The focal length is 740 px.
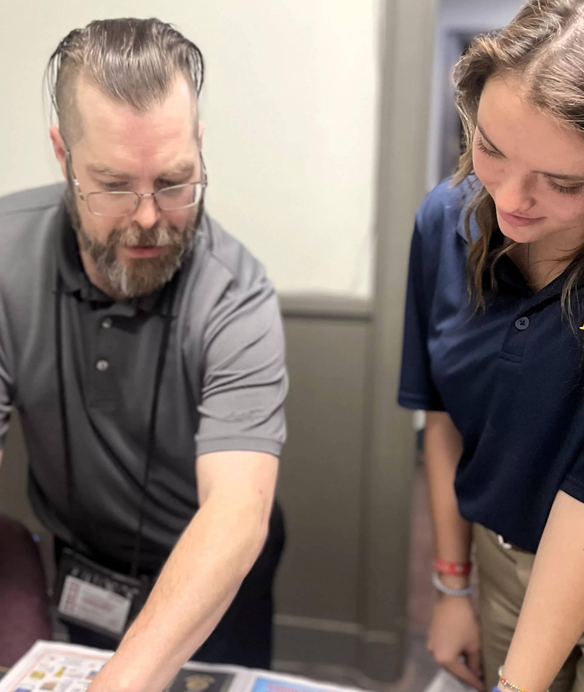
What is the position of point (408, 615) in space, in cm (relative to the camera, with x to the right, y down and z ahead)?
(29, 67, 180)

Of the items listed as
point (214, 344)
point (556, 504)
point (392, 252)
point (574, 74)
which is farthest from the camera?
point (392, 252)

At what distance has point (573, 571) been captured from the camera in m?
0.75

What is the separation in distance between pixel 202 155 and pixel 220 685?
626 millimetres

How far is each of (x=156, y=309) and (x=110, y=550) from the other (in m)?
0.39

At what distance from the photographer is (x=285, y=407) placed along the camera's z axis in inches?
65.8

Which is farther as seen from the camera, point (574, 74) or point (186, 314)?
point (186, 314)

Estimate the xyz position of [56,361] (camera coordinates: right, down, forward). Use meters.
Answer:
(-0.31, 0.02, 0.98)

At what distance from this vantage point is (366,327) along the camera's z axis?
164cm

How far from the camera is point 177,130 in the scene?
79 cm

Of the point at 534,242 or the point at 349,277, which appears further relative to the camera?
the point at 349,277

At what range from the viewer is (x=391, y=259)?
1573 mm

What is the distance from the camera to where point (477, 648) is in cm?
101

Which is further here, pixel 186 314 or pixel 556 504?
pixel 186 314

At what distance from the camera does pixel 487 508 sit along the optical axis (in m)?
0.87

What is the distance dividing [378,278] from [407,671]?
1027 mm

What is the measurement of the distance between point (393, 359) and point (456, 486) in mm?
714

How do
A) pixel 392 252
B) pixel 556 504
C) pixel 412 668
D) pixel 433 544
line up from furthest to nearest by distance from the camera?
pixel 412 668
pixel 392 252
pixel 433 544
pixel 556 504

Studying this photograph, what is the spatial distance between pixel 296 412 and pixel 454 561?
2.42 ft

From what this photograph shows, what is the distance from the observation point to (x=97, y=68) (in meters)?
0.78

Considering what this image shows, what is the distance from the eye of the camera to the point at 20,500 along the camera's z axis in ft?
3.73

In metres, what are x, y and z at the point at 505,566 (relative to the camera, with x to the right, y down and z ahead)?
(0.27, 0.27, 0.91)

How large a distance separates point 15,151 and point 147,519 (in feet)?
1.72
